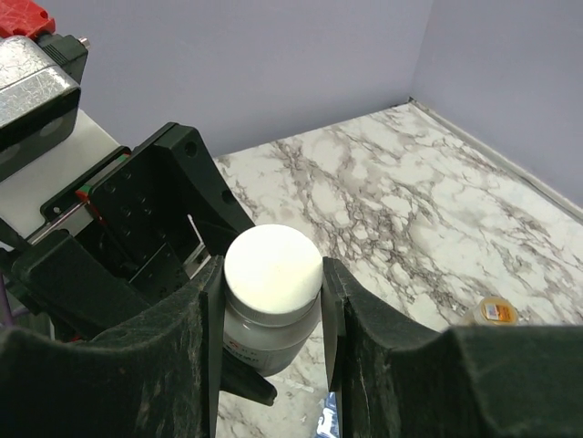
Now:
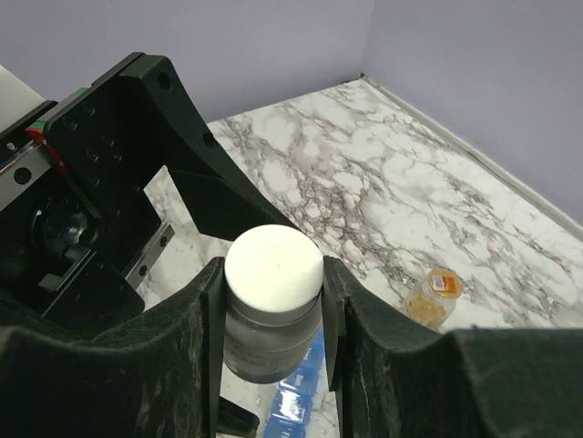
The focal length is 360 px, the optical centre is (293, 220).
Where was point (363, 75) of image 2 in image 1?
[411, 99]
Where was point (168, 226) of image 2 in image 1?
moved
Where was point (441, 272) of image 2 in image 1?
[494, 300]
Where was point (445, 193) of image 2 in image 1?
[498, 219]
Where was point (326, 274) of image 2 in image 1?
on the gripper
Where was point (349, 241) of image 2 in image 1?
[396, 264]
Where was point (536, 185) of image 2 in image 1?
out of view
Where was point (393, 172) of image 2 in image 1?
[443, 196]
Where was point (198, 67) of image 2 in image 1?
[253, 92]
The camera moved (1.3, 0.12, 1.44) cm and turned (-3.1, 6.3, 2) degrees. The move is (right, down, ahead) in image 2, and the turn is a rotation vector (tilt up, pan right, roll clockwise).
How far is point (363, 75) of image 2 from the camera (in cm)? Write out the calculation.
Same point in image 1: (411, 99)
Lens distortion: small
With the camera's turn undone = (411, 99) rotated by (3.1, -6.3, -2) degrees = (366, 77)
Shift in x = 366 − 363 = 3 px, too small to triangulate
Depth ≈ 89.7 cm
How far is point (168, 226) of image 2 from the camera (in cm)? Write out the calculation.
Same point in image 1: it moved, so can't triangulate
Depth ≈ 20.3 cm
